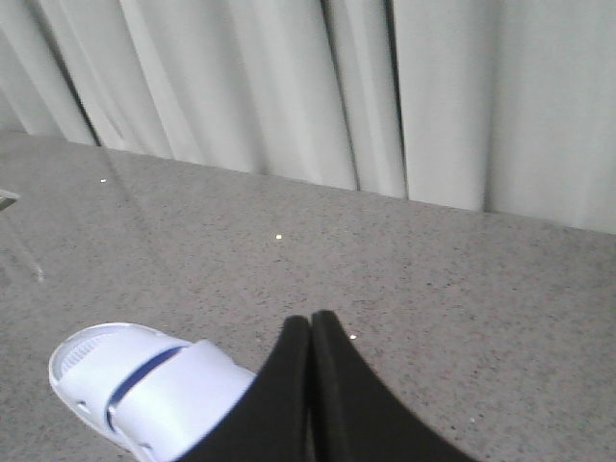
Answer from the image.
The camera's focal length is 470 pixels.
what depth is pixel (441, 174) at
Answer in centimetres.
56.8
Is pixel (350, 428) more distant from the camera than 2.8cm?
Yes
Range to pixel (548, 238) (centimetres)?
51.6
What depth would a depth sensor at the camera report for pixel (430, 62) (centimetres)?
49.0
How far is pixel (493, 183) from where the picture was taken (centimetres)?
55.3
Which is at a greater distance from the camera, pixel (269, 322) or pixel (137, 388)?
pixel (269, 322)
How far is it from pixel (350, 428) over to pixel (430, 62) (centimetres)?
48.0
